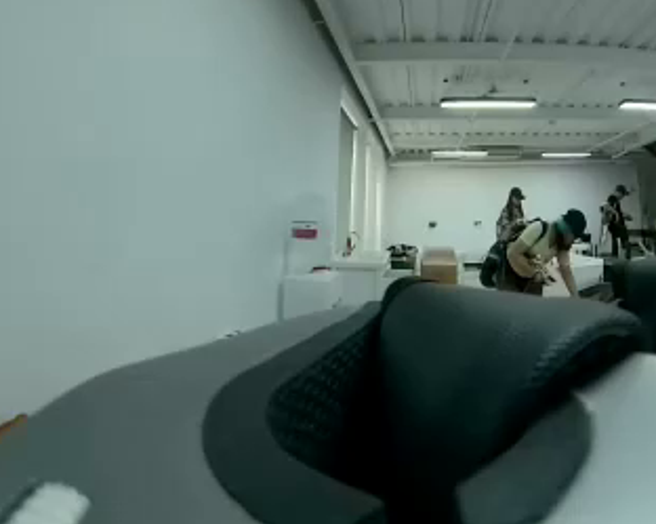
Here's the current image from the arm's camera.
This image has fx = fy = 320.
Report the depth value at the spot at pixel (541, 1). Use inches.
61.2
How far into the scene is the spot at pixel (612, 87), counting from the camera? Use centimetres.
272.4
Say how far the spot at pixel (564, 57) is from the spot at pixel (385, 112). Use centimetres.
264.6
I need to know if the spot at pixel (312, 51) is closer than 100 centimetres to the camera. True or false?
False
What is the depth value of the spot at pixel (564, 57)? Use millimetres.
2100
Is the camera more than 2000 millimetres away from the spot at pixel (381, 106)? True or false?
True
